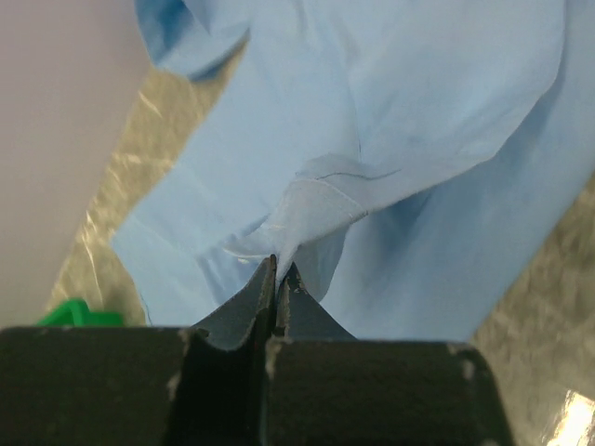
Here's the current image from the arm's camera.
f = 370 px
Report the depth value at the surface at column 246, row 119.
approximately 403 mm
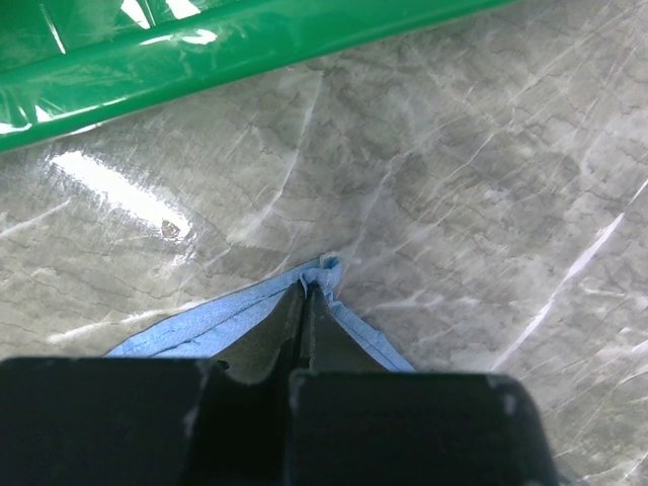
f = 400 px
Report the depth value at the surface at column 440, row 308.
approximately 161 mm
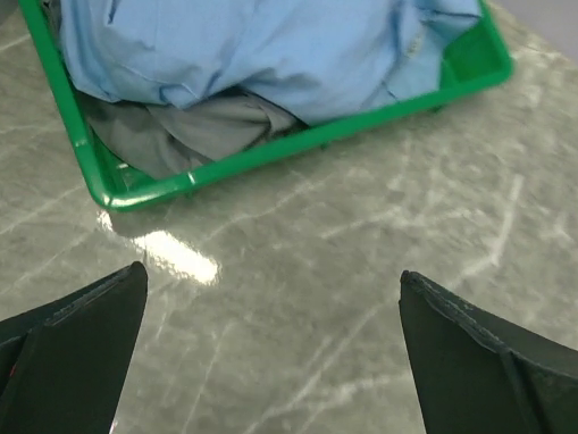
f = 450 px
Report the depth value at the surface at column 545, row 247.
approximately 444 mm
